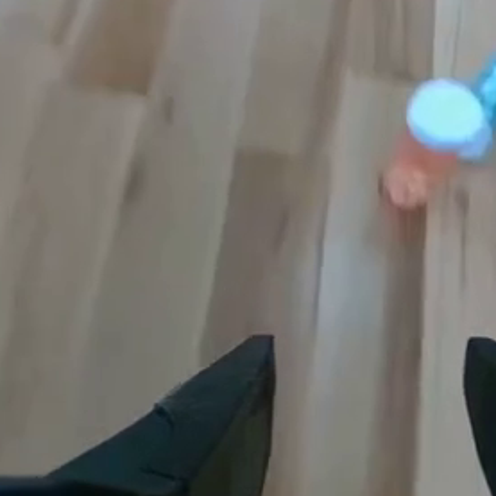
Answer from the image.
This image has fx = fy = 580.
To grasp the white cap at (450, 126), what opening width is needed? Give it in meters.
approximately 0.030m

